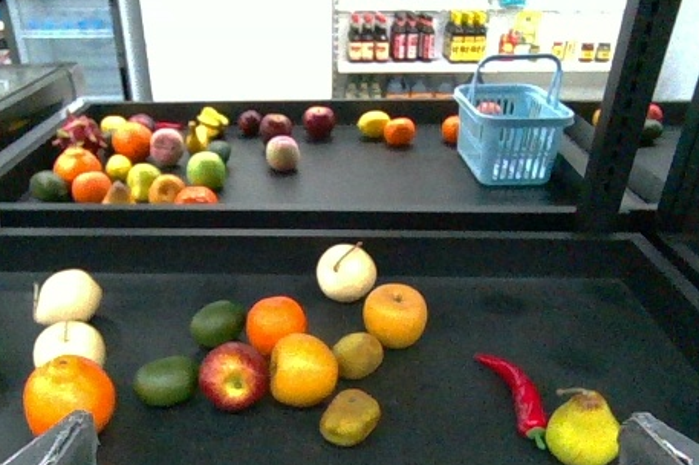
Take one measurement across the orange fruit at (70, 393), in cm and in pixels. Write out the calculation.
Physical span ≈ 9.5 cm
Endpoints: (23, 397), (114, 390)
Apparent span = √((114 - 23)² + (397 - 390)²) = 91 px
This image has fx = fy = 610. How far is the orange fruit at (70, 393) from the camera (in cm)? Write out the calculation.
Depth = focal length × physical span / apparent span = 610 × 9.5 / 91 = 63.7 cm
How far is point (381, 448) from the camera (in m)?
0.677
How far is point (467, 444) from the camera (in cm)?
68.1
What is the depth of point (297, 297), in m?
0.977
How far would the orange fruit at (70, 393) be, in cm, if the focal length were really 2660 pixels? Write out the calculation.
Depth = focal length × physical span / apparent span = 2660 × 9.5 / 91 = 277.7 cm
